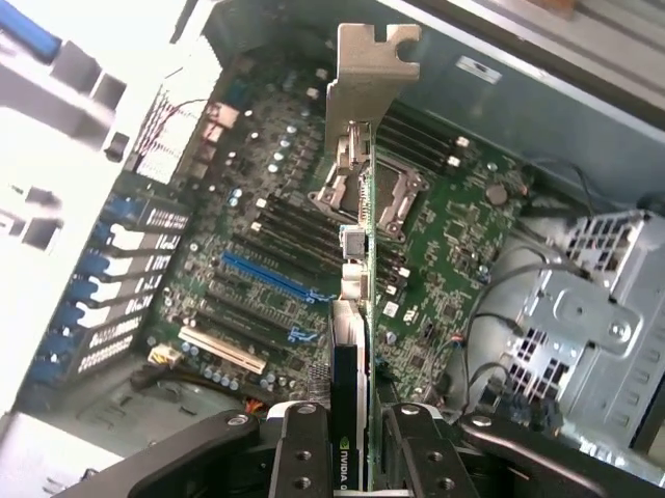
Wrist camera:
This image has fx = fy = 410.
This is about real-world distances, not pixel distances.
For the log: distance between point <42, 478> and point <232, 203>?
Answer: About 24.6 cm.
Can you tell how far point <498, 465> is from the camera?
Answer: About 9.3 cm.
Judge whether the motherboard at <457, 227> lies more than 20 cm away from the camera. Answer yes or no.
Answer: Yes.
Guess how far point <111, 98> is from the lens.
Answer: About 37.4 cm.
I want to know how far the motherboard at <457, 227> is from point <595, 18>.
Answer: About 27.4 cm.
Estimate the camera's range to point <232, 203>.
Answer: About 38.6 cm.
